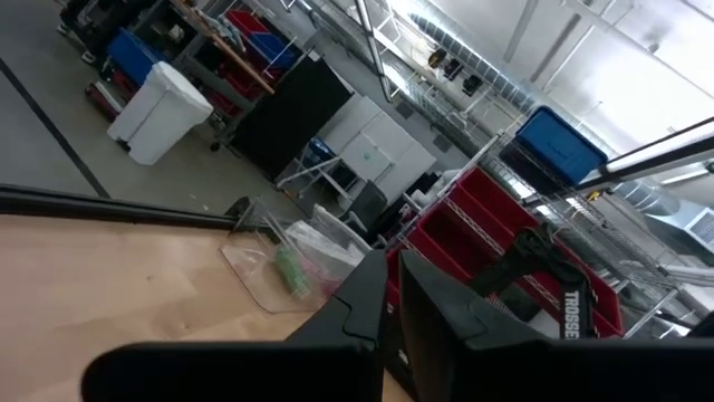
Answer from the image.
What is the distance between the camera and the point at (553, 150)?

About 196.7 cm.

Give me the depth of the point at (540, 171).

About 210.2 cm.

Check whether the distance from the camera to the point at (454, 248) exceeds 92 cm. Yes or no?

Yes.

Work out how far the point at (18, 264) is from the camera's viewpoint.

About 29.3 cm.

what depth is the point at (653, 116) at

About 326.7 cm.

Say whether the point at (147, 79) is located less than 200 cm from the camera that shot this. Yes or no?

No.

